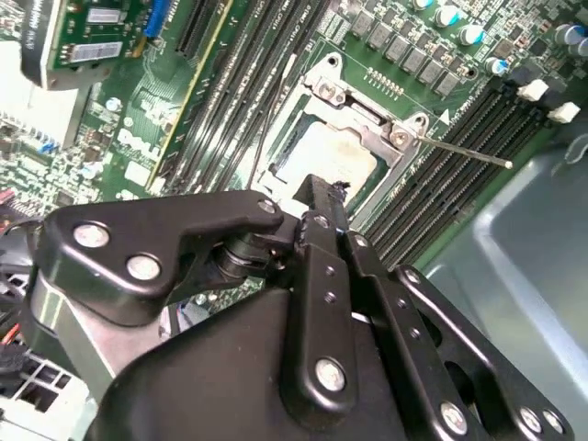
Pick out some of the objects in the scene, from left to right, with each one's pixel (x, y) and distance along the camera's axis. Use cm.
cylindrical capacitor: [90, 171], 22.2 cm
black RAM slot: [196, 14], 17.2 cm
green computer motherboard: [426, 109], 19.1 cm
cylindrical capacitor: [445, 16], 16.4 cm
cylindrical capacitor: [471, 34], 16.6 cm
cylindrical capacitor: [494, 66], 17.2 cm
white plastic connector: [534, 91], 16.5 cm
white plastic connector: [564, 114], 16.9 cm
cylindrical capacitor: [569, 34], 16.3 cm

